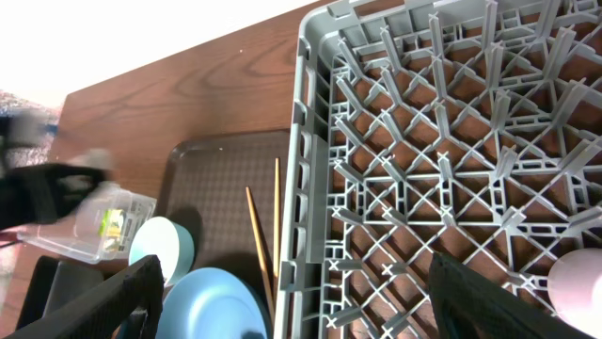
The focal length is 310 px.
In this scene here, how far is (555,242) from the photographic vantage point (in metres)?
0.285

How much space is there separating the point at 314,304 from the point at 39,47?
2.829ft

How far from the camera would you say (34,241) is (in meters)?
0.659

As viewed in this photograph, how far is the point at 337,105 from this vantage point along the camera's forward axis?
1.449ft

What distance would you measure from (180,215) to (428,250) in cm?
41.6

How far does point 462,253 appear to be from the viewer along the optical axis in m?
0.328

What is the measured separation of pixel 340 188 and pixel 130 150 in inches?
20.71

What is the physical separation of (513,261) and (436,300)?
0.274m

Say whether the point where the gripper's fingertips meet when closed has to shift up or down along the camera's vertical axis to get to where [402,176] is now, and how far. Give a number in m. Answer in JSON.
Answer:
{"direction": "up", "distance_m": 0.025}

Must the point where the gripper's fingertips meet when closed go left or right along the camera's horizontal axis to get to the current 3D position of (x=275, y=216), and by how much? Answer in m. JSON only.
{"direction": "left", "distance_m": 0.033}

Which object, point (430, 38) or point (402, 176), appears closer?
point (402, 176)

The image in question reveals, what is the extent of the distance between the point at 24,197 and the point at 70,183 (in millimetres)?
42

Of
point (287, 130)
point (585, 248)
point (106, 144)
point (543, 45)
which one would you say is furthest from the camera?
point (106, 144)

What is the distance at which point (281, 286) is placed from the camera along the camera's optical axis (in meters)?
0.318

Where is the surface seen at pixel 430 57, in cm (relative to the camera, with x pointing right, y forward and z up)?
(17.4, 39.9, 14.4)

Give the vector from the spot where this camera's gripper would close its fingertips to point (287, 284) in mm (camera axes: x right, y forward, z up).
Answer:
(-11, 232, -91)

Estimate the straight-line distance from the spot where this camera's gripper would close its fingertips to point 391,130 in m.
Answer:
0.290

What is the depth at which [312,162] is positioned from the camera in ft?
1.276

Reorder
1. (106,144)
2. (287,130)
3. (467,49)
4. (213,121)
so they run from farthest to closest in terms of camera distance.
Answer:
(106,144)
(213,121)
(287,130)
(467,49)

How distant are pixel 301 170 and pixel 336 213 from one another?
0.266 ft

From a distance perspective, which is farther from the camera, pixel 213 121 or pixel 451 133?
pixel 213 121

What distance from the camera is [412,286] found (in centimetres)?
34.2

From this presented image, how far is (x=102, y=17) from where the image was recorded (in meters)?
0.616

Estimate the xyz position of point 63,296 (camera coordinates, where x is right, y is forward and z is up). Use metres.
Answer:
(-0.505, 0.651, -0.276)

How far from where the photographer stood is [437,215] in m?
0.346

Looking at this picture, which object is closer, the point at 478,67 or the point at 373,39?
the point at 478,67

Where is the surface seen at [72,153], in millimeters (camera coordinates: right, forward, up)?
(-611, 821, 38)
